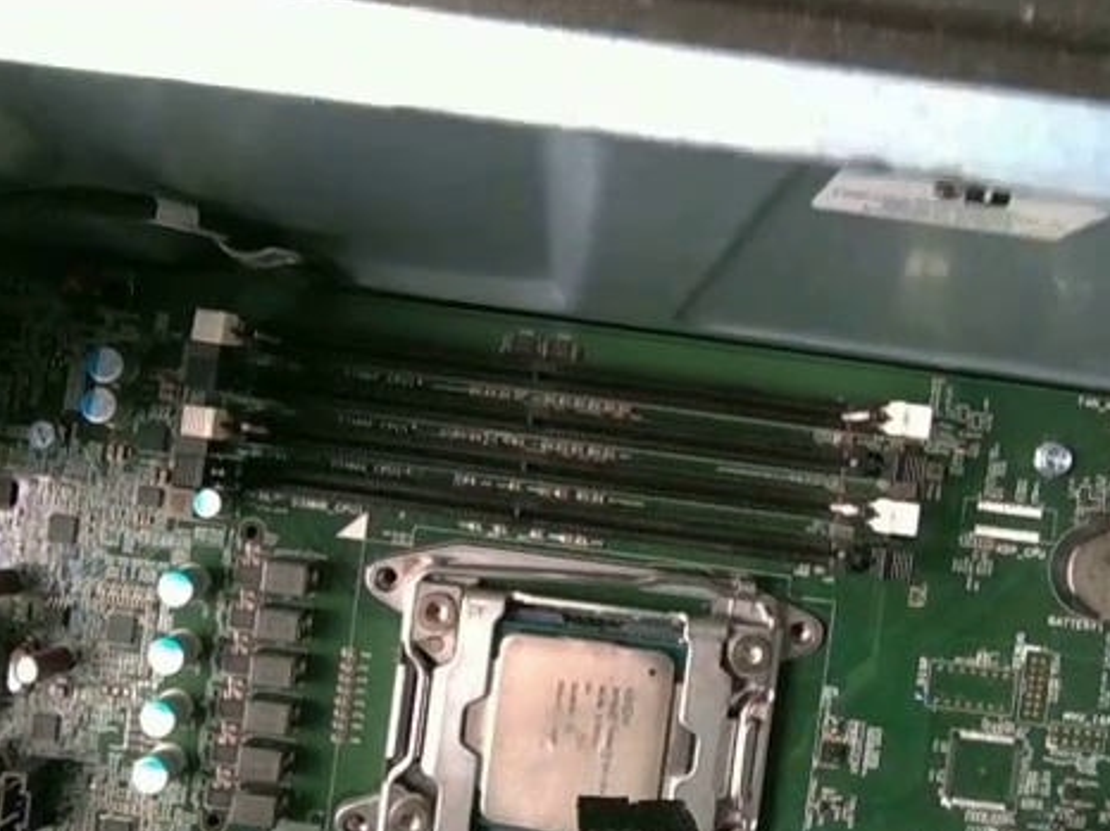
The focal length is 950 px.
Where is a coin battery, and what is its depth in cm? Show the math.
Pixel: (1108, 567)
Endpoints: (1106, 522), (1106, 622)
Size in the image = 622 - 522 = 100 px
Physical size ~ 2.2 cm
Depth = focal length * physical size / size in the image = 950 * 2.2 / 100 = 20.9 cm
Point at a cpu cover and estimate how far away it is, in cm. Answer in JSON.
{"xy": [741, 746], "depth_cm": 20.5}
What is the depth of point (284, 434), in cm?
21.1
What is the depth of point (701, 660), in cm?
20.5
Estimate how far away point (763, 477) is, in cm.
21.2
